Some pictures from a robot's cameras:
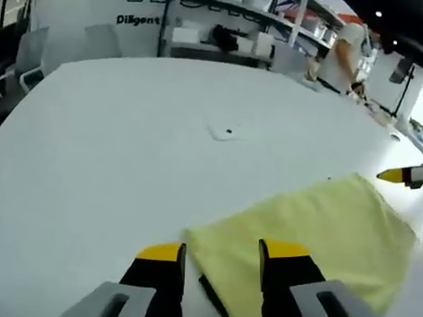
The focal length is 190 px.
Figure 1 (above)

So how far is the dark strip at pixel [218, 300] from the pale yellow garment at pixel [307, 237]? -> 12.3 cm
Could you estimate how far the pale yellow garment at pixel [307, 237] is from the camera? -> 18.4 cm
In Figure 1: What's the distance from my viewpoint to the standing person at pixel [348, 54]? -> 104.0 cm
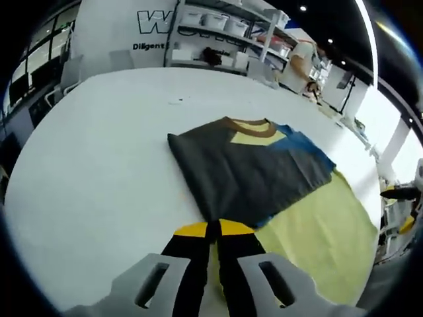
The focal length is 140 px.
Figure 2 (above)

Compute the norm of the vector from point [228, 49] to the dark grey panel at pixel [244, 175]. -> 287.7 cm
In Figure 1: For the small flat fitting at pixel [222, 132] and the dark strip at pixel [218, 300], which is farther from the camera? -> the small flat fitting
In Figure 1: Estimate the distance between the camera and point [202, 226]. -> 18.0 cm
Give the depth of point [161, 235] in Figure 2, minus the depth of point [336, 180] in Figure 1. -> -17.6 cm
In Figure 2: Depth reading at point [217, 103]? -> 35.3 cm
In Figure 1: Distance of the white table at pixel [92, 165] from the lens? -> 20.6 cm
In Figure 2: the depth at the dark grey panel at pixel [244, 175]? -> 17.6 cm
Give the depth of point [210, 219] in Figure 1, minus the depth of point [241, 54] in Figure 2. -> -161.6 cm
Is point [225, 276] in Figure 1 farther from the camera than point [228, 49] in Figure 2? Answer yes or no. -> no
